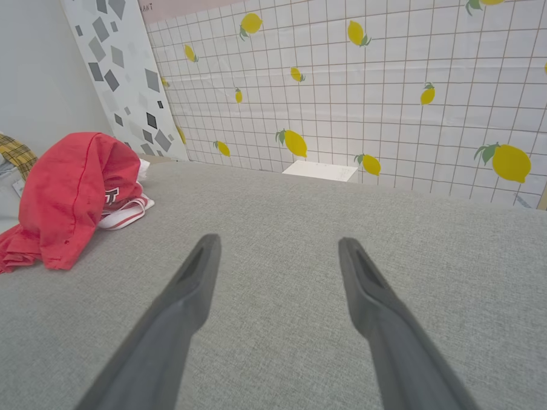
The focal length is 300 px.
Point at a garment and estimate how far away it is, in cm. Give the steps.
Position in the image: (68, 194)
Opposite edges: (22, 193), (76, 261)
Span in pixels = √((76 − 22)² + (261 − 193)²) = 87 px
Physical span ≈ 9.9 cm
Distance = focal length × physical span ÷ span in pixels = 300 × 9.9 ÷ 87 = 34.1 cm
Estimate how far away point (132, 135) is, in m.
1.496
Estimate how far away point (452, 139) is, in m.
0.733
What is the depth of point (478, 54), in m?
0.620
